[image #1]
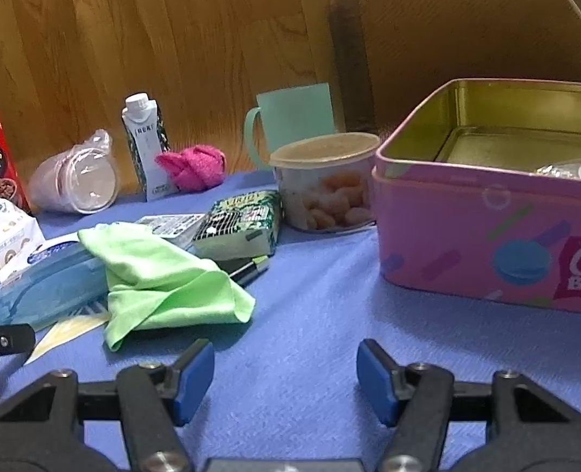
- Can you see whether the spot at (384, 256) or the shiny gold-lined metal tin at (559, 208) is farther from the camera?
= spot at (384, 256)
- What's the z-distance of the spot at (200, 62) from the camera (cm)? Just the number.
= 49.6
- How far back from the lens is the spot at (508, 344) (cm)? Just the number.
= 15.4
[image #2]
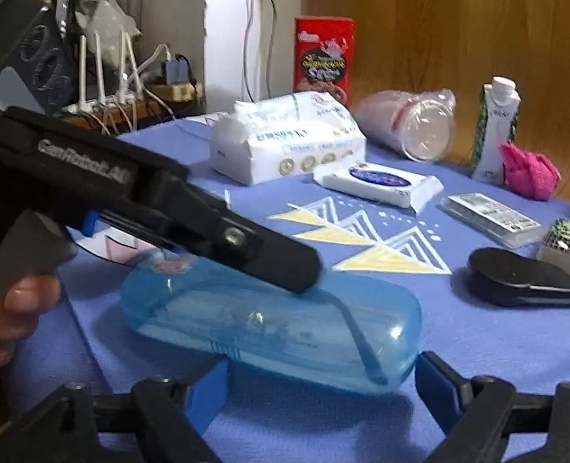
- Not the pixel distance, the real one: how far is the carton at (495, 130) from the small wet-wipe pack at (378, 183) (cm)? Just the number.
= 19.2
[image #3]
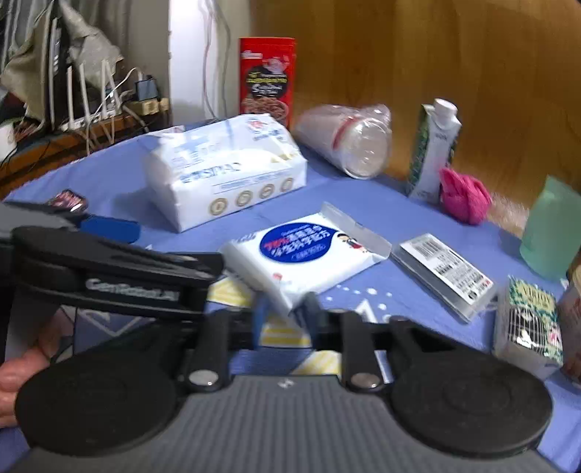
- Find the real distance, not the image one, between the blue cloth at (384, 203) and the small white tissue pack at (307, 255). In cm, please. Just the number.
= 15.2
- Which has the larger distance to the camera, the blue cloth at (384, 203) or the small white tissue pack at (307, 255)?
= blue cloth
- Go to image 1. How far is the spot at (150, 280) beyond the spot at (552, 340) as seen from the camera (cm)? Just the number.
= 6.9
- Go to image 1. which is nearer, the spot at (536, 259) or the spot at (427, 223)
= spot at (536, 259)
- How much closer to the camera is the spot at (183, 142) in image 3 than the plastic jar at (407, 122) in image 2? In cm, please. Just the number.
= 24.0
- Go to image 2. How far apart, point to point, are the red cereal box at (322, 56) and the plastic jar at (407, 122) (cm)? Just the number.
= 18.1
